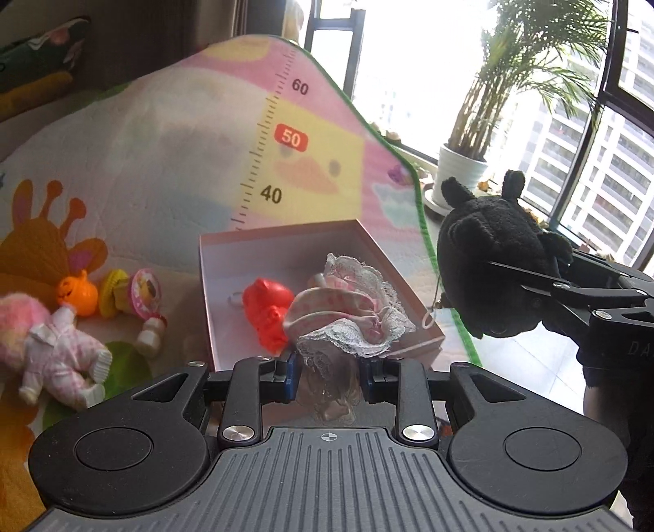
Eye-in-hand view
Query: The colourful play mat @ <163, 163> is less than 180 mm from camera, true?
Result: no
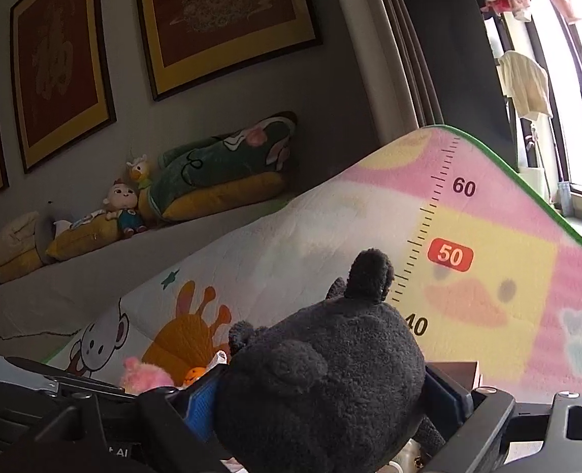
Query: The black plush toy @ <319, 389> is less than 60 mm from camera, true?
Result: no
